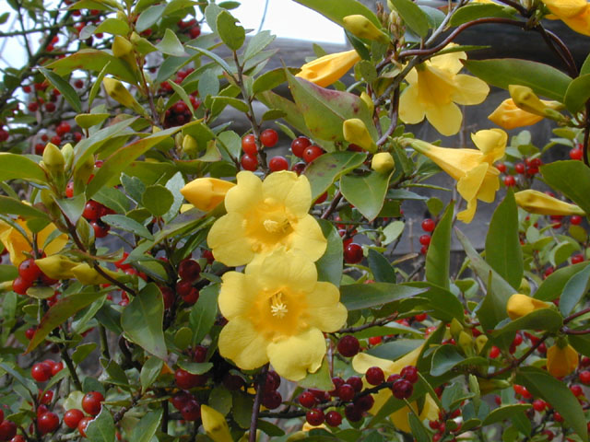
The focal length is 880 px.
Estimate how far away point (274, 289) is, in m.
0.229
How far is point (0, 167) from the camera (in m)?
0.231
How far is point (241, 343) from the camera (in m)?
0.232
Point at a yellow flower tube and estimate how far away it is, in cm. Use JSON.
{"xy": [545, 203], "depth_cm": 29.0}
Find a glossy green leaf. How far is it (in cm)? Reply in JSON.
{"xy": [521, 75], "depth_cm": 26.9}
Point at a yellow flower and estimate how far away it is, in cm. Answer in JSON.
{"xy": [278, 315], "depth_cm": 23.6}
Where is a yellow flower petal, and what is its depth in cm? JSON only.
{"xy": [298, 354], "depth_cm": 22.7}
